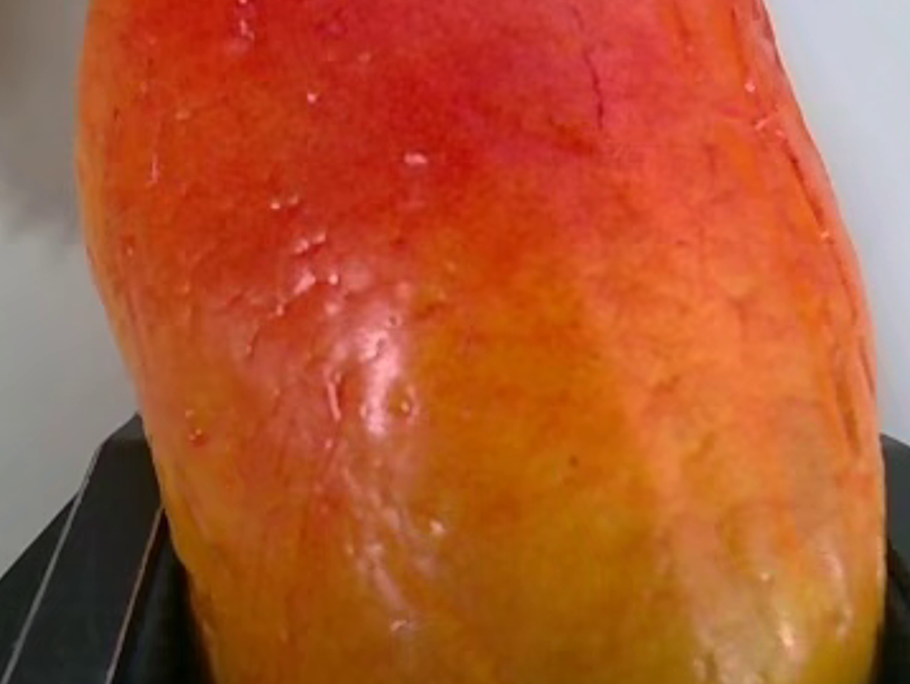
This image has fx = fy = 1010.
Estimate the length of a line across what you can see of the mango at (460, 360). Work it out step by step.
Actual size ≈ 4.8 cm
Edge pixels: (150, 442), (855, 257)
Size in the image = √((855 - 150)² + (442 - 257)²) = 729 px
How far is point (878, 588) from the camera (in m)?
0.062
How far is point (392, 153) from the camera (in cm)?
5.8
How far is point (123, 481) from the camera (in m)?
0.071
